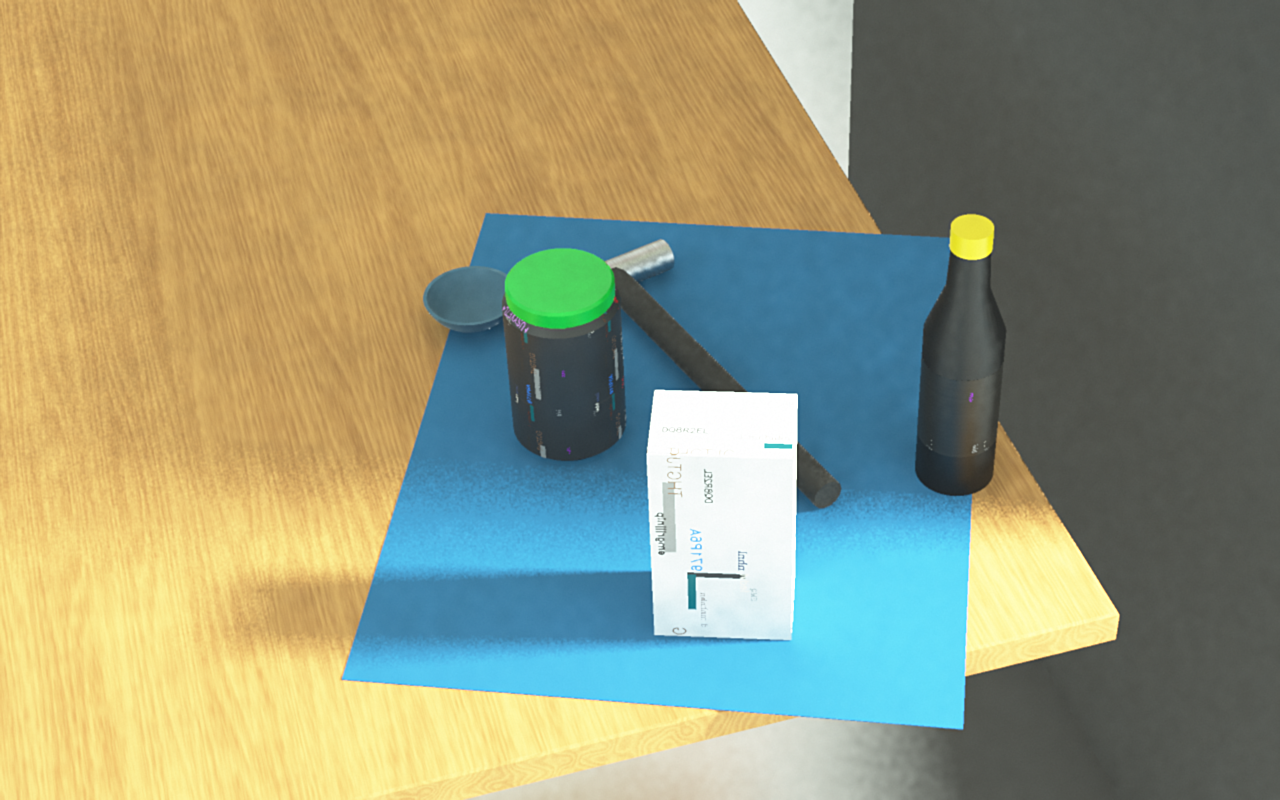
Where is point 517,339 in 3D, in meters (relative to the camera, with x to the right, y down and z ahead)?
(-0.091, -0.045, 1.716)

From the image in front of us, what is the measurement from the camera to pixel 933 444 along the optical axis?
67.62 inches

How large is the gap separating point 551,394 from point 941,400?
0.956 feet

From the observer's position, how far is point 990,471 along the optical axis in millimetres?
1743

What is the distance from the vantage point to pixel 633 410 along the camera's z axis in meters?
1.828

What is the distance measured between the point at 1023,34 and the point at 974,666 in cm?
93.7

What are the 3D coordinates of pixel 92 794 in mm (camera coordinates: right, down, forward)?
(-369, 266, 1553)

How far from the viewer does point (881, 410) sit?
1.818 m

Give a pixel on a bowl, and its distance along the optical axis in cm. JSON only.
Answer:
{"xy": [466, 298], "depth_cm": 193.6}

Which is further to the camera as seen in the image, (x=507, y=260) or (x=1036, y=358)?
(x=1036, y=358)

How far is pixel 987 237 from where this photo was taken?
1.604 meters

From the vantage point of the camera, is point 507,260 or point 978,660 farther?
point 507,260

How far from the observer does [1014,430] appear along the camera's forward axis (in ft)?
8.669

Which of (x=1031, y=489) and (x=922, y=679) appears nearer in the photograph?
(x=922, y=679)

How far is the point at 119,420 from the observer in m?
1.842

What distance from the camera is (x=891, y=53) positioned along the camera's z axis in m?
2.784

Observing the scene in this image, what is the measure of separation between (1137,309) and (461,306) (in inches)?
27.66

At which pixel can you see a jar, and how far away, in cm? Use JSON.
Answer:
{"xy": [564, 354], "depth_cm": 170.8}

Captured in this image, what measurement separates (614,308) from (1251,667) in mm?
800
